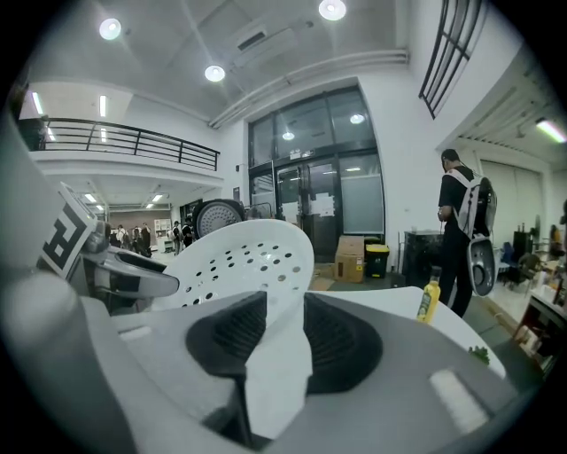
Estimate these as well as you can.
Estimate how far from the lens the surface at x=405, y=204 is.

The surface at x=405, y=204 appears at a camera distance of 75.5 inches.

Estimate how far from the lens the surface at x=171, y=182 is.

The surface at x=171, y=182 appears at a camera distance of 112.1 inches.

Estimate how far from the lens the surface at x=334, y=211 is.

The surface at x=334, y=211 appears at a camera distance of 111.1 inches.

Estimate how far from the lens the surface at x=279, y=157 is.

The surface at x=279, y=157 appears at a camera distance of 132.6 inches.

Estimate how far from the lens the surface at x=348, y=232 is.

The surface at x=348, y=232 appears at a camera distance of 108.0 inches.

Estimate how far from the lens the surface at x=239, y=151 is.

The surface at x=239, y=151 appears at a camera distance of 141.2 inches.

